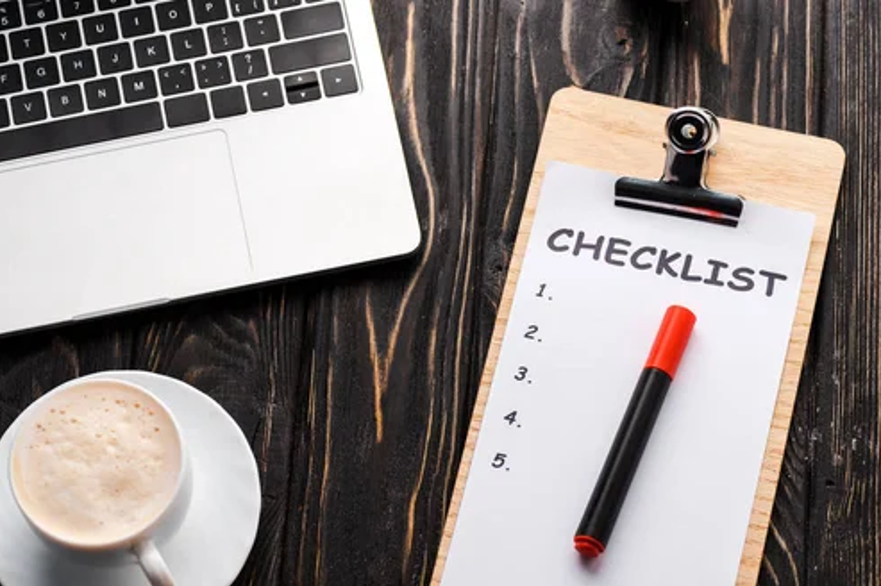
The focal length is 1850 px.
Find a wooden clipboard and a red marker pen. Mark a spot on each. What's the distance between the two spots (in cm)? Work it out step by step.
Wooden clipboard: pixel (733, 174), depth: about 93.5 cm
Red marker pen: pixel (633, 433), depth: about 89.6 cm
Gap in the image plane: about 14.1 cm
Depth gap = 93.5 - 89.6 = 3.9 cm
Distance = sqrt(gap in the image plane^2 + depth gap^2) = sqrt(14.1^2 + 3.9^2) = 14.6 cm
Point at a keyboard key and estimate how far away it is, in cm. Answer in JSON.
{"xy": [72, 133], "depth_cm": 93.0}
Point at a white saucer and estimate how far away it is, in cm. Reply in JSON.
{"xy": [124, 583], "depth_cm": 88.8}
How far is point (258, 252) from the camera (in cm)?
91.9
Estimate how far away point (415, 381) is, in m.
0.934
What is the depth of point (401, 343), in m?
0.939
